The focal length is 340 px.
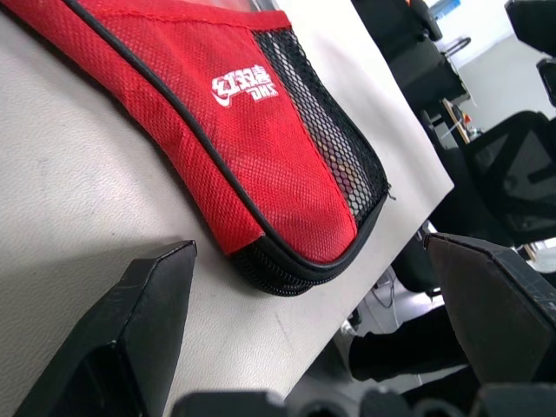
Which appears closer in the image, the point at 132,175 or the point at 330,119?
the point at 132,175

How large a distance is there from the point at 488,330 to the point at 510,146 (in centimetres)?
119.1

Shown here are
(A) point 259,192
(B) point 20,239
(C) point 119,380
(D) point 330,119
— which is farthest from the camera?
(D) point 330,119

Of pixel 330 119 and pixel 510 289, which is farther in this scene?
pixel 330 119

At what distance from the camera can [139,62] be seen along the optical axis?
0.347 ft

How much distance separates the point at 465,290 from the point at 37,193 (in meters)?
0.112

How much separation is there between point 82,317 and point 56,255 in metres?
0.033

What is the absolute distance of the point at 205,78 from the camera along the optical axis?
0.129 m

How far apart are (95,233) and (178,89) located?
0.053m

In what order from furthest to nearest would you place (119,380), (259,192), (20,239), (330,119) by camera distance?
1. (330,119)
2. (259,192)
3. (20,239)
4. (119,380)

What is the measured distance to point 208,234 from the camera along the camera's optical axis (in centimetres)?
12.4

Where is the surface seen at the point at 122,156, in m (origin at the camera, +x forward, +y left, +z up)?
(0.109, 0.051, 0.017)

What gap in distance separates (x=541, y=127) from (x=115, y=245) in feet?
4.054

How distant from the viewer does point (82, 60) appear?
10.3 centimetres

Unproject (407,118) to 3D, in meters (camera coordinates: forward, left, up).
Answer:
(0.528, -0.196, 0.143)

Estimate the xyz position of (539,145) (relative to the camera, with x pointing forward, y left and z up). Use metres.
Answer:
(0.996, -0.761, 0.192)

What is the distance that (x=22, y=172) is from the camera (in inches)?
3.46

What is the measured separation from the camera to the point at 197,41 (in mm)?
134

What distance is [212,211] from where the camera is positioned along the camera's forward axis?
0.116 metres

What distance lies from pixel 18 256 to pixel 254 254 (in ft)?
0.215

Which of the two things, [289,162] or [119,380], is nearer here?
[119,380]

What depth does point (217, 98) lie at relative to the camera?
4.98 inches

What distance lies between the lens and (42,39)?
0.101 m
